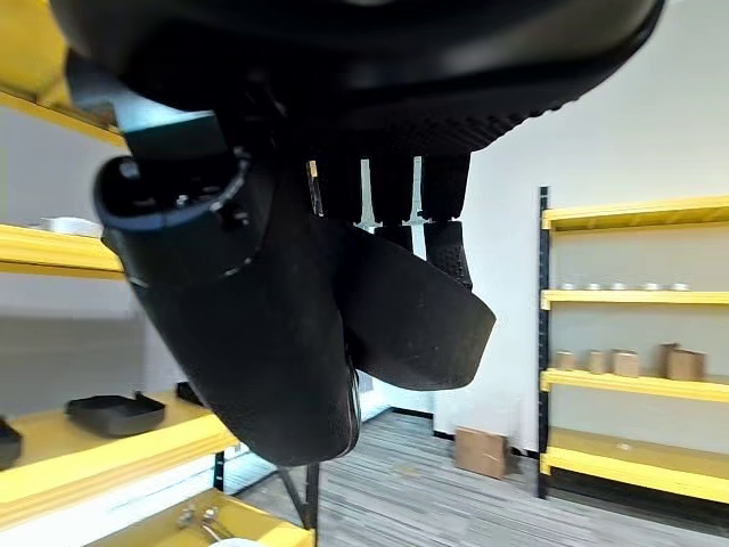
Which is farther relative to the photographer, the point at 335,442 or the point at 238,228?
the point at 335,442

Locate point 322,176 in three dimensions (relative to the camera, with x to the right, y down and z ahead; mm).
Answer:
(-13, -35, 112)

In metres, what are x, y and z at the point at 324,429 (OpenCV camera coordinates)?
(-0.010, 0.036, 0.084)

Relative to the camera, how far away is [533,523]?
153.8cm

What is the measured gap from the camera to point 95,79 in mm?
46

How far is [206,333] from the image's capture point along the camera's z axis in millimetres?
61

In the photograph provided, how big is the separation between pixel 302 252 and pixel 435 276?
1.61 inches

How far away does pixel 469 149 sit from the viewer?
0.072 metres

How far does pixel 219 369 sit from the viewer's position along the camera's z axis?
6.7cm

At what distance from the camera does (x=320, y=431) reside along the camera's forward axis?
8.4 cm

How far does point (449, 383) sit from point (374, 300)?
4.1cm

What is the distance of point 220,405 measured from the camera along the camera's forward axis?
0.074 metres

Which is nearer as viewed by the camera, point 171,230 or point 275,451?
point 171,230

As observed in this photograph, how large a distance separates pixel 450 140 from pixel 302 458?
8.3 cm

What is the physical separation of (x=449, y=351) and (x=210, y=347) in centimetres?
6.4

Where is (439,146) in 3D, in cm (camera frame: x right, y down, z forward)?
(1.5, -2.7, 7.0)

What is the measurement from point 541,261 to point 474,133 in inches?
72.26

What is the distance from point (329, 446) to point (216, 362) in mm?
40

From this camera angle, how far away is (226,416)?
77 mm

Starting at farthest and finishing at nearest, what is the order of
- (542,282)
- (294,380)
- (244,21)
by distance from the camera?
(542,282)
(294,380)
(244,21)

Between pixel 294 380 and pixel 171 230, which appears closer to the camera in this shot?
pixel 171 230

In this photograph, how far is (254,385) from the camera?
7.1 centimetres

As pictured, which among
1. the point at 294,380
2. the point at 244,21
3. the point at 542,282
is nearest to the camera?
the point at 244,21
